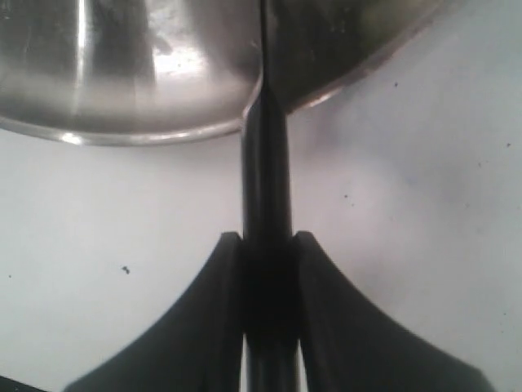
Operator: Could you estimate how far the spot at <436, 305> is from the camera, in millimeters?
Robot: The range from the camera to the spot at <436, 305> is 149 mm.
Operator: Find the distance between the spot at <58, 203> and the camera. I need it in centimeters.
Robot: The distance from the camera to the spot at <58, 203> is 16.0 cm.
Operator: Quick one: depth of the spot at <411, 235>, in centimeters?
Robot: The depth of the spot at <411, 235> is 14.3 cm.
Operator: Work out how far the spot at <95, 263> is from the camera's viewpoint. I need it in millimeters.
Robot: Looking through the camera, the spot at <95, 263> is about 166 mm away.
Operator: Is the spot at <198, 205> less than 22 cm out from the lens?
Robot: Yes
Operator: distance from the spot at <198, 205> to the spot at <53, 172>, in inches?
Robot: The distance from the spot at <198, 205> to the spot at <53, 172> is 2.3 in.
